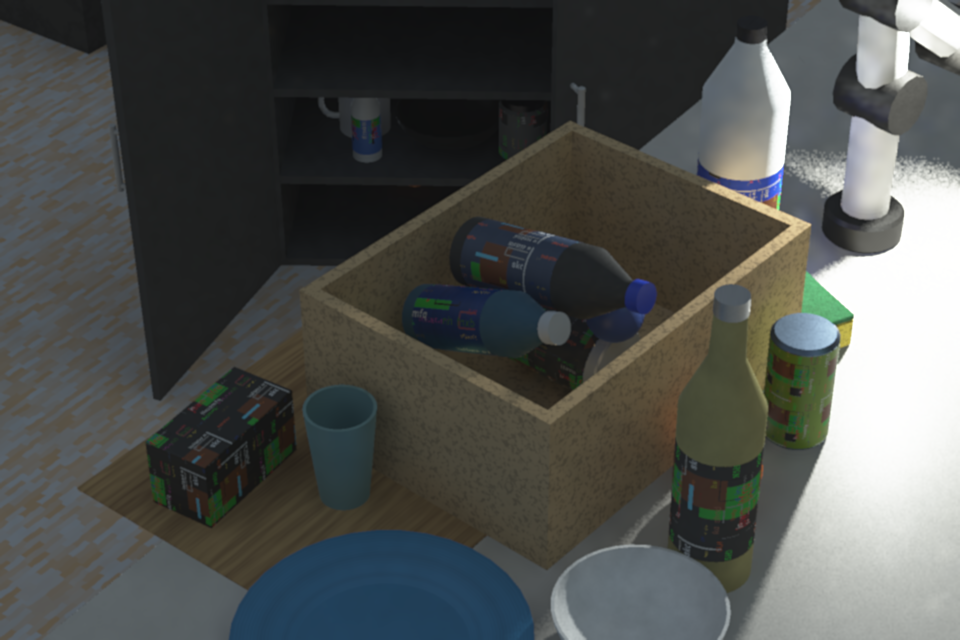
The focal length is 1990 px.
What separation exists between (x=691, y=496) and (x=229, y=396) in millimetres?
455

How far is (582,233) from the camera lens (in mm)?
2134

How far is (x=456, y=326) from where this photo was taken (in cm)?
186.5

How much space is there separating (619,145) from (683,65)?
3.715 ft

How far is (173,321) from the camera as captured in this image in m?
3.189

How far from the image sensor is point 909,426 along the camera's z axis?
1950 millimetres

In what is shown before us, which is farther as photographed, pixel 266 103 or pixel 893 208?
pixel 266 103

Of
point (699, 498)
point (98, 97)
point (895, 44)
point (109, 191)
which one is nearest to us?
point (699, 498)

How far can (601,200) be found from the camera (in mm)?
2091

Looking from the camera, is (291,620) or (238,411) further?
(238,411)

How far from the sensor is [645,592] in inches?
69.08

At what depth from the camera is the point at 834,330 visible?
187.3cm

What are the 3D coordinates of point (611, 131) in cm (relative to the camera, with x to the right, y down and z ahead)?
(20.8, -29.9, 315.1)

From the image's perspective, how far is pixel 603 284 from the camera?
1816mm

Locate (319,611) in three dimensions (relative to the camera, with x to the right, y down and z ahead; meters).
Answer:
(-0.140, 0.255, 1.742)

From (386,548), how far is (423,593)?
0.195 ft

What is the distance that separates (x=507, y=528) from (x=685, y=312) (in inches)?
10.02

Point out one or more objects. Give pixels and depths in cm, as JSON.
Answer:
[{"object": "box", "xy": [221, 446], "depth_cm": 181.2}]
